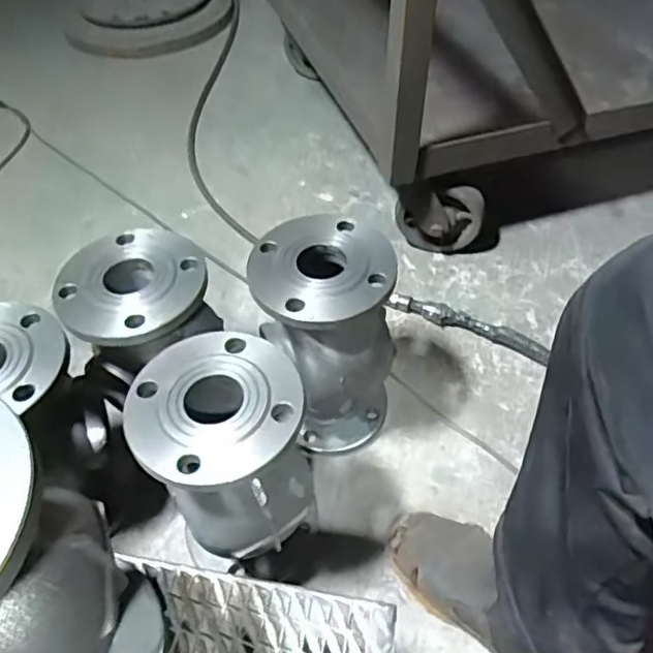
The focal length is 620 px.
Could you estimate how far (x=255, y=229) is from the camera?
1073 millimetres

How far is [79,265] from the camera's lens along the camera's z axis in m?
0.65

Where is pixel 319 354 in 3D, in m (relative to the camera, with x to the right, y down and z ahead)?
(-0.007, 0.031, 0.680)

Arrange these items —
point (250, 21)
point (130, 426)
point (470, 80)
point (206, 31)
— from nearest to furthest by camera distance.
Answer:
point (130, 426) < point (470, 80) < point (206, 31) < point (250, 21)

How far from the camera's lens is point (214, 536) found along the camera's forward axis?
0.58 m

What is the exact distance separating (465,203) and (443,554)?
530mm

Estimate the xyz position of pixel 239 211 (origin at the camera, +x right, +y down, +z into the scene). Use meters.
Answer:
(-0.156, -0.206, 1.110)

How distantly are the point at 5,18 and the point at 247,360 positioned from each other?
5.460 feet

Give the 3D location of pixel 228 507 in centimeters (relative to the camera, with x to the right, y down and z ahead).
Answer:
(-8.9, 16.6, 56.6)

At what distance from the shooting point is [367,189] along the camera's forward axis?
3.724 feet

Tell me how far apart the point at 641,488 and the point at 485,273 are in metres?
0.66

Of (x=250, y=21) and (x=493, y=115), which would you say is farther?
(x=250, y=21)

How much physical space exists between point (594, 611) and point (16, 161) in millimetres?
1263

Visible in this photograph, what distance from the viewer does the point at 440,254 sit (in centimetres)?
102.9

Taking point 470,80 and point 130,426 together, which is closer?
point 130,426

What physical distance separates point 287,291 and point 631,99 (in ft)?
2.75

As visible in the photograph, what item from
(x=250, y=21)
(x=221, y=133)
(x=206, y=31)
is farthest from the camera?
(x=250, y=21)

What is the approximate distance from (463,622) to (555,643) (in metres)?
0.12

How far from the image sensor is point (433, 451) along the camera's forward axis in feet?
2.64

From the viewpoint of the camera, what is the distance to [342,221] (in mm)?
675

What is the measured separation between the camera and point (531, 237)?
3.489ft

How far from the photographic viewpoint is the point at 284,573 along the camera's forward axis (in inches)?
27.58
